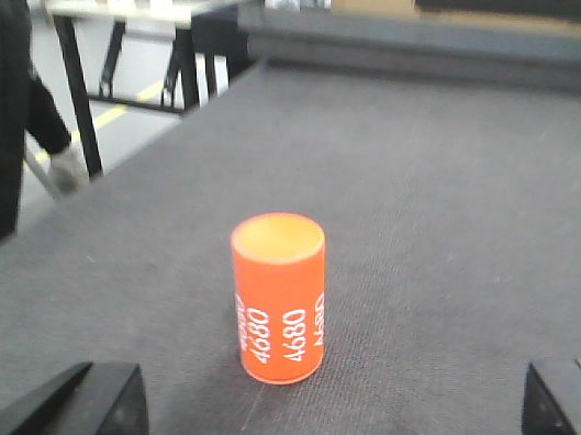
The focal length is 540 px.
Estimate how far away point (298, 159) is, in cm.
49.7
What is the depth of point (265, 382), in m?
0.273
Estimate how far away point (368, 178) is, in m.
0.473
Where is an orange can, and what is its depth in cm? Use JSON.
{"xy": [278, 247], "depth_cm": 23.6}
